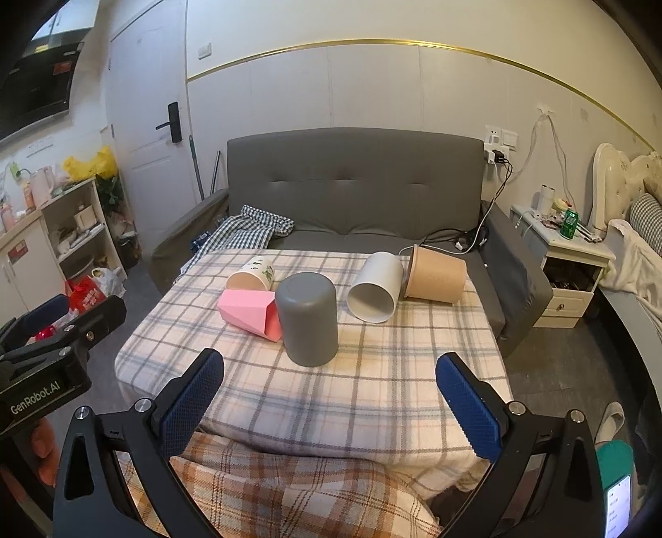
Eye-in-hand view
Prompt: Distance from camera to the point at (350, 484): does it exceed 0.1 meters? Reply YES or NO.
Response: YES.

